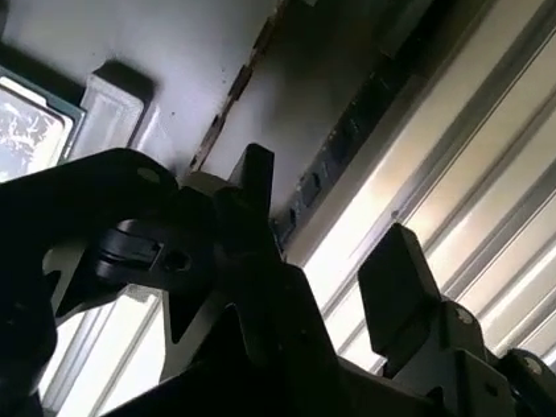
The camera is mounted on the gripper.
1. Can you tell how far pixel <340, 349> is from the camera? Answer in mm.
224mm
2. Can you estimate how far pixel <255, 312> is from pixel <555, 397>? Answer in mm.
62mm
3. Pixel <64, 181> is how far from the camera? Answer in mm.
95mm
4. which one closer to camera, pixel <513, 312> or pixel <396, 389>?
Pixel <396, 389>
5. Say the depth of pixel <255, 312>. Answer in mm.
85mm
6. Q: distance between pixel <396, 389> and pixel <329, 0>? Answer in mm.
113mm
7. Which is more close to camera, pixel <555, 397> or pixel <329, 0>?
Pixel <555, 397>
